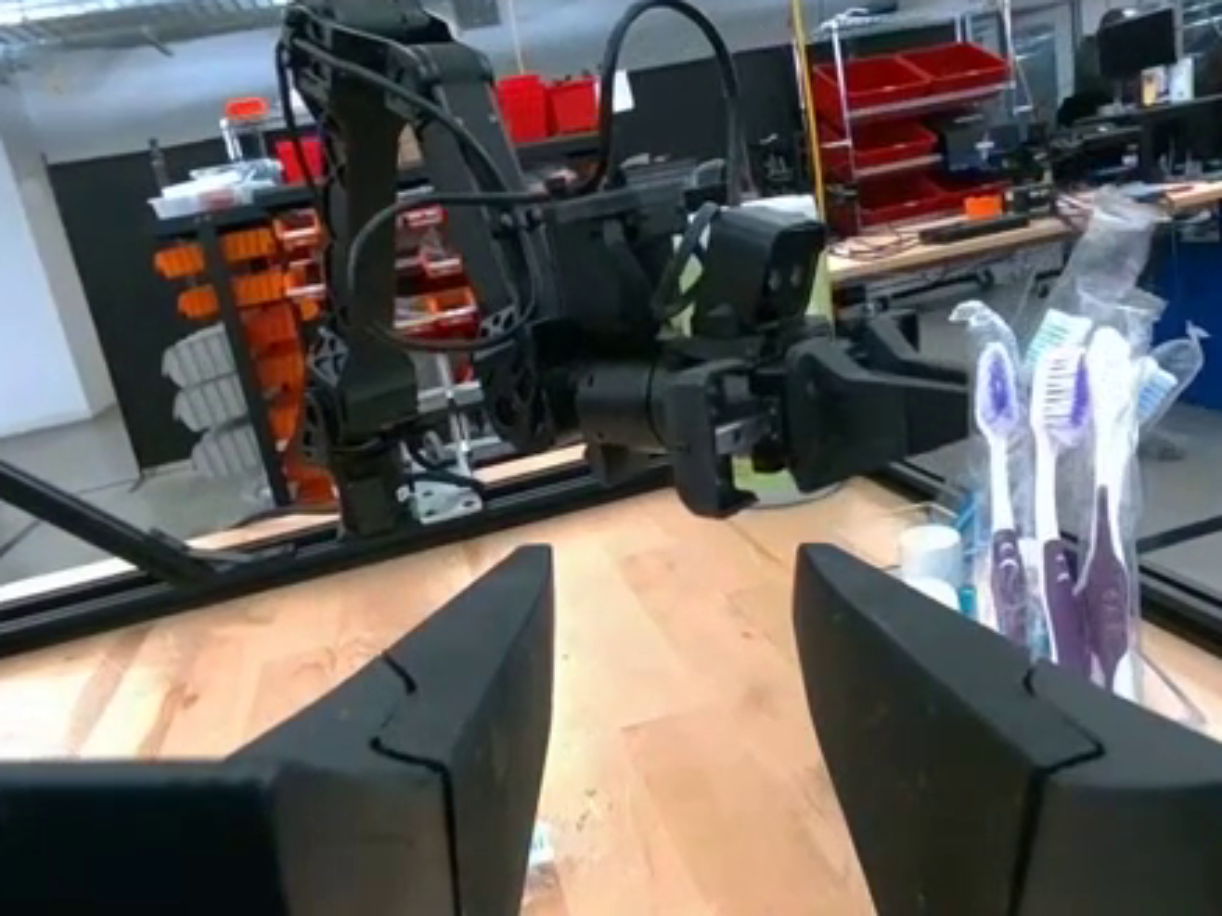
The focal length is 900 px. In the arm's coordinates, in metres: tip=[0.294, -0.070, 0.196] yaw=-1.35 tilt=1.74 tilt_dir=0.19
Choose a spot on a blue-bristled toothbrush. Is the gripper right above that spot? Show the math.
Blue-bristled toothbrush: pixel (1000, 402)
Going straight down, the gripper lands: below the picture
Gap right in the picture ≈ 0.104 m
Gap up in the picture ≈ 0.150 m
Picture right, in the arm's axes = (cos(yaw), sin(yaw)) = (cos(-1.35), sin(-1.35)) = (0.219, -0.976)
Picture up, in the arm's axes = (-sin(yaw), cos(yaw)) = (0.976, 0.219)
Move = gap right × picture right + gap up × picture up = 0.104 × (0.219, -0.976) + 0.150 × (0.976, 0.219) = (0.169, -0.069) m
New position = tip + move = (0.294, -0.070) + (0.169, -0.069) = (0.463, -0.139) m
Distance to move = √(0.169² + (-0.069)²) = 0.183 m
Lined up (within 0.02 m)? 0.183 ≥ 0.02, so no
